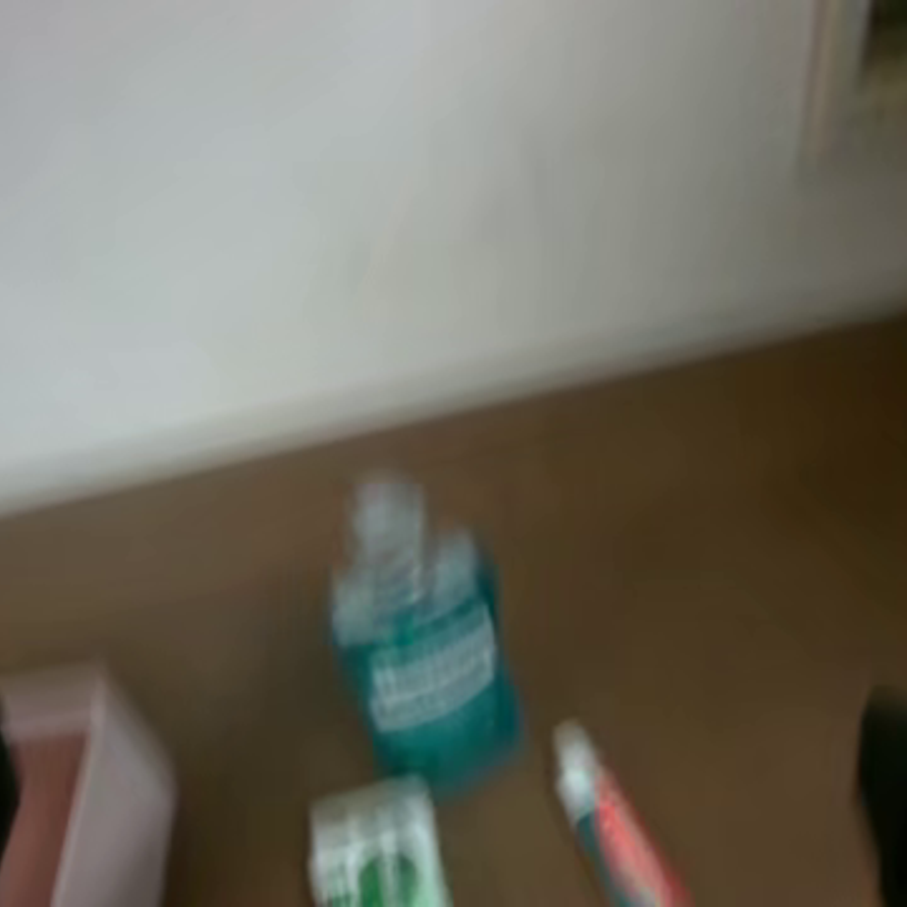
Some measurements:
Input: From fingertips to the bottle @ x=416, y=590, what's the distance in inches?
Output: about 9.4 inches
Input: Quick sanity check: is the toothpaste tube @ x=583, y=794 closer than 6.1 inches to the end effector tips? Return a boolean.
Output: false
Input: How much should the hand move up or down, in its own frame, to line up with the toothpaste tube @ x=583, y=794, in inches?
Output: down by 9.1 inches
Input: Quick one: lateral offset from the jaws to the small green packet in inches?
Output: left by 0.6 inches
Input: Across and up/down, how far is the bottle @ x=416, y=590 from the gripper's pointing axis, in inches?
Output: right by 0.1 inches and down by 4.6 inches
